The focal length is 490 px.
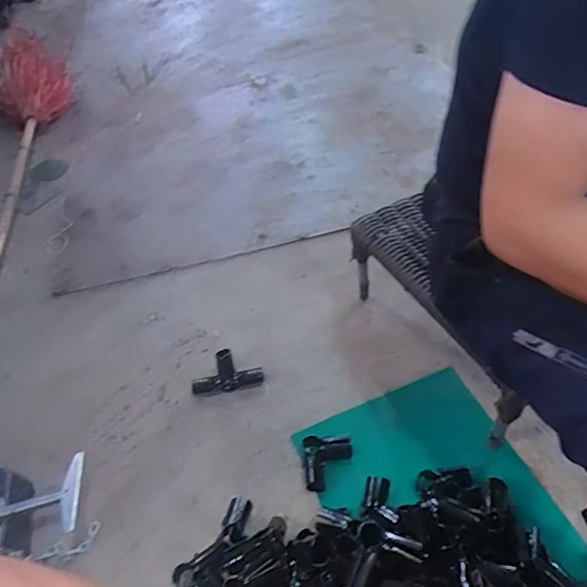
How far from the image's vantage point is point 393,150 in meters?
1.349

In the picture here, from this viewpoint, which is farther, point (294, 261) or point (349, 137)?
point (349, 137)

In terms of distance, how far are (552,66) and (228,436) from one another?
27.10 inches

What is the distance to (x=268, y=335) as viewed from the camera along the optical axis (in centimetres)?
97.1

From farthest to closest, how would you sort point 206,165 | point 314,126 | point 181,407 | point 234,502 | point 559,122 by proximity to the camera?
point 314,126, point 206,165, point 181,407, point 234,502, point 559,122

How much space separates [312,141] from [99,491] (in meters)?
1.059

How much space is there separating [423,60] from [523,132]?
1.401 m

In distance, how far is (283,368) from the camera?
91.4 centimetres

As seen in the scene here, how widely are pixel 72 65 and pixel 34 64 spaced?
0.590 feet

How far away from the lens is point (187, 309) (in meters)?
1.020

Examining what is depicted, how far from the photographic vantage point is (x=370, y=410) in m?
0.853

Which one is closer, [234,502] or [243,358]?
[234,502]

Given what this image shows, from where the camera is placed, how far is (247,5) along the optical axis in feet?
7.378

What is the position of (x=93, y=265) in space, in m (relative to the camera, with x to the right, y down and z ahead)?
(-0.463, -0.065, 1.139)

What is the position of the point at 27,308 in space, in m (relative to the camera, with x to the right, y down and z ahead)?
(-0.583, 0.032, 1.077)

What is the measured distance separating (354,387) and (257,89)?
1.171m

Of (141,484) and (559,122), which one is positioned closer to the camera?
(559,122)

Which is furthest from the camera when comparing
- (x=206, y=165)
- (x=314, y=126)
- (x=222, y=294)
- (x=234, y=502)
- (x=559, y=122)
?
(x=314, y=126)

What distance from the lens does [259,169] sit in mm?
1326

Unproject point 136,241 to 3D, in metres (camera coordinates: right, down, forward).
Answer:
(-0.369, -0.123, 1.152)

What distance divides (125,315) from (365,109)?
0.967 meters

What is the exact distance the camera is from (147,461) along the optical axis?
0.815 meters

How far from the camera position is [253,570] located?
642 mm
